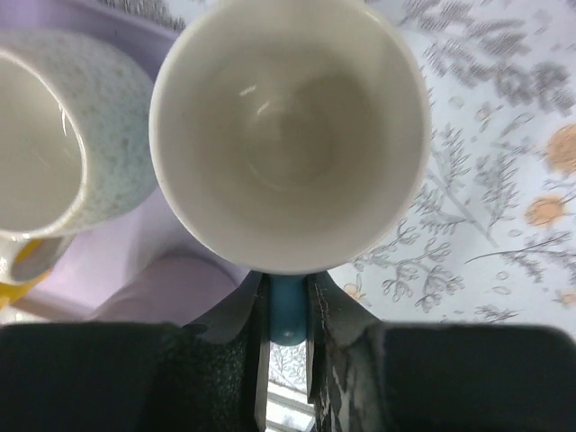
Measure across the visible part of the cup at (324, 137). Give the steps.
Physical size: about 8.0 cm
Edges: (149, 137), (428, 137)
Apparent size = 428 - 149 = 279 px
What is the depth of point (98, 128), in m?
0.139
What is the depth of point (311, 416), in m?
0.287
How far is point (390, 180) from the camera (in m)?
0.112
